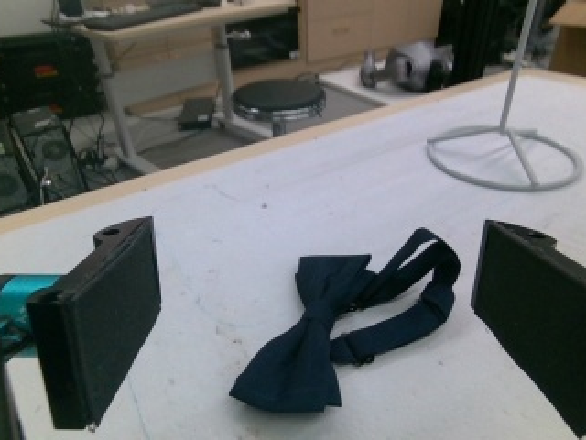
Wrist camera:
I'd like the distance from the camera to the spot at pixel 187,101. Answer: 2.41 m
The spot at pixel 103,391: less than 0.1 m from camera? Answer yes or no. Answer: Yes
Work out how far the spot at pixel 290,32 is from the spot at pixel 103,391. Answer: 2.98 m
Which one is closer to the lens, the spot at pixel 425,65 or the spot at pixel 367,22, in this image? Answer: The spot at pixel 425,65
If you stretched a string from the spot at pixel 425,65 straight to the spot at pixel 367,22, how long would it be? Answer: 0.92 m
Of the spot at pixel 290,32 and the spot at pixel 337,307, which lies nearer to the camera? Answer: The spot at pixel 337,307
Depth of the spot at pixel 365,37 from the viewer? Answer: 3.04 m
